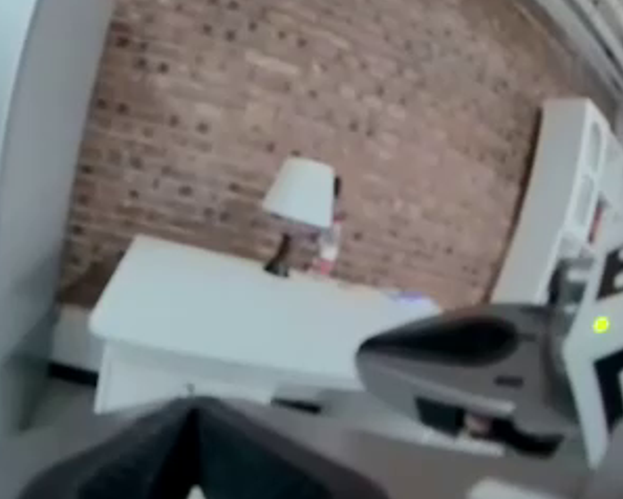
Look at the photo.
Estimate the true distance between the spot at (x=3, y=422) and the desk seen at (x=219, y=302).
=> Roughly 67.1 cm.
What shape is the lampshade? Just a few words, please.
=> A tapered cone with a flat top
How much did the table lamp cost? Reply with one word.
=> Unknown
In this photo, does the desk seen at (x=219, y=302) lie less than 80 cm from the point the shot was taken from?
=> yes
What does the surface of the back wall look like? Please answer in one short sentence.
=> It has a reddish-brown brick pattern with scattered darker bricks.
